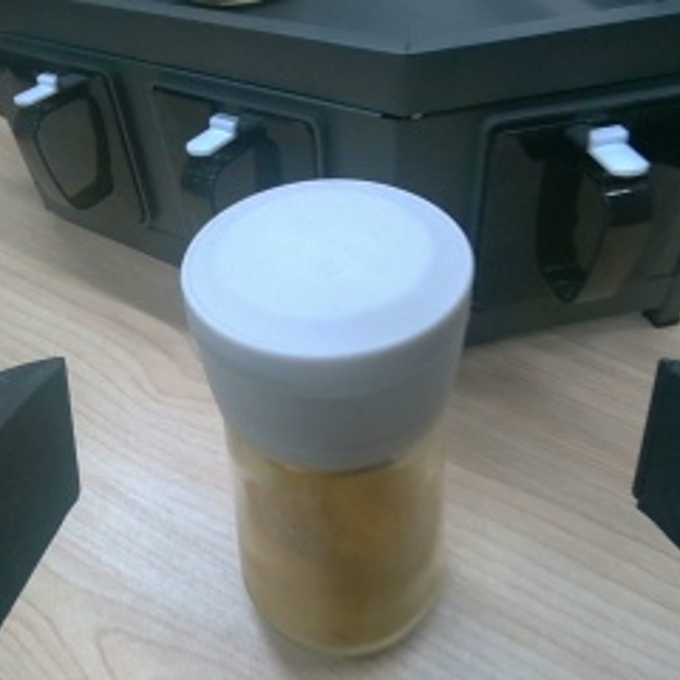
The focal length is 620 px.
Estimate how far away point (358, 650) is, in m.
0.19
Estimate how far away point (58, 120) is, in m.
0.29
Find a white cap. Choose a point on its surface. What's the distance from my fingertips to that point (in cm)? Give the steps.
Where the fingertips would meet: at (348, 376), depth ≈ 11.2 cm
White cap: at (327, 264), depth ≈ 12.4 cm
Forward = object depth − fingertip depth = 12.4 − 11.2 = 1.2 cm
Right of the fingertips ≈ -0.3 cm
Down from the fingertips ≈ -2.2 cm
Distance = √(forward² + right² + down²) = √(1.2² + (-0.3)² + (-2.2)²) = 2.5 cm
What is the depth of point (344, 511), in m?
0.15
